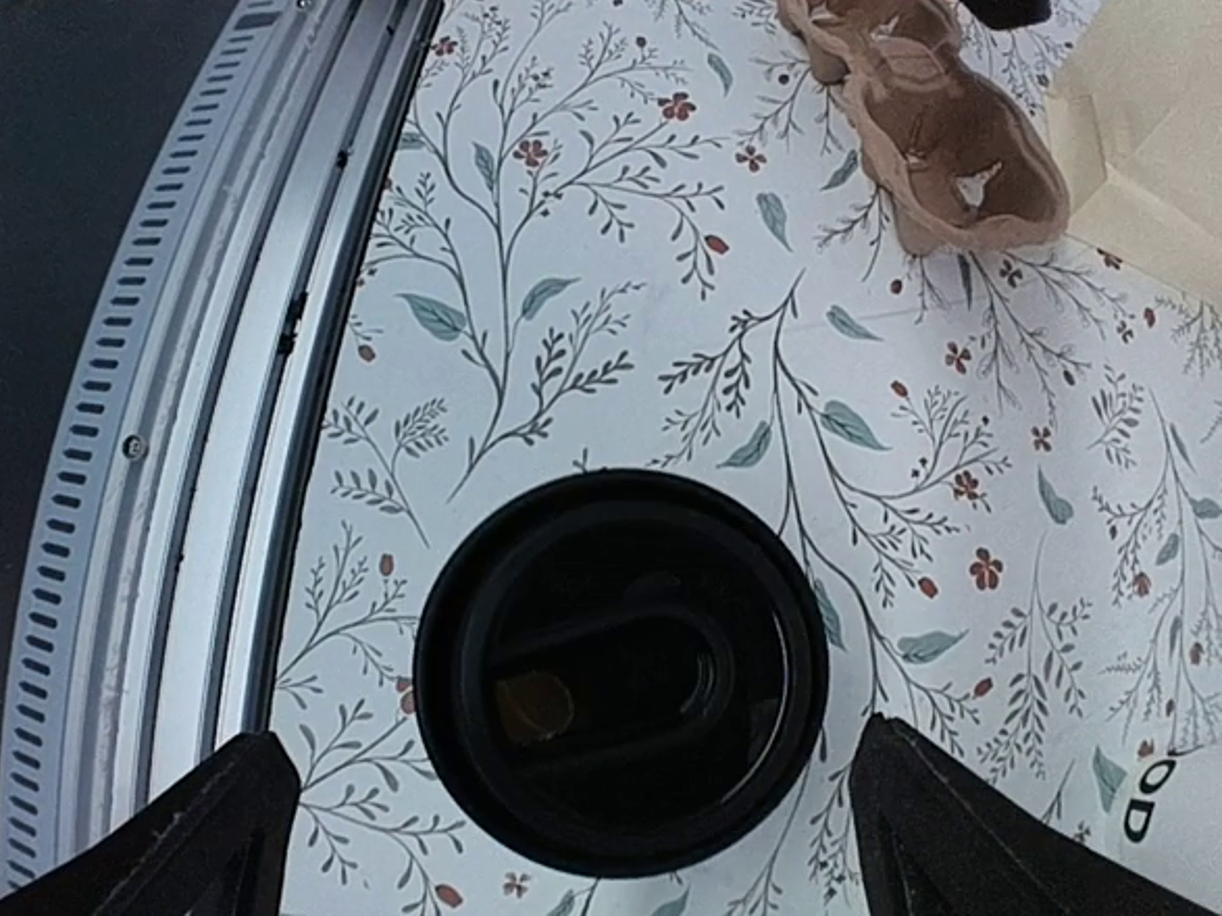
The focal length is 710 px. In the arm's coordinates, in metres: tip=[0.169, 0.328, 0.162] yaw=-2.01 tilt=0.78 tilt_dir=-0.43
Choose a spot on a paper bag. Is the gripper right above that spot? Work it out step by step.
Paper bag: at (1135, 94)
Going straight down, the gripper lands at: (572, 703)
Gap right in the picture ~ 0.269 m
Gap up in the picture ~ 0.227 m
Picture right, in the arm's axes = (cos(yaw), sin(yaw)) = (cos(-2.01), sin(-2.01)) = (-0.425, -0.905)
Picture up, in the arm's axes = (-sin(yaw), cos(yaw)) = (0.905, -0.425)
Move = gap right * picture right + gap up * picture up = 0.269 * (-0.425, -0.905) + 0.227 * (0.905, -0.425) = (0.091, -0.340) m
New position = tip + move = (0.169, 0.328) + (0.091, -0.340) = (0.260, -0.012) m
Distance to move = sqrt(0.091**2 + (-0.340)**2) = 0.352 m
Lined up (within 0.02 m)? 0.352 >= 0.02, so no
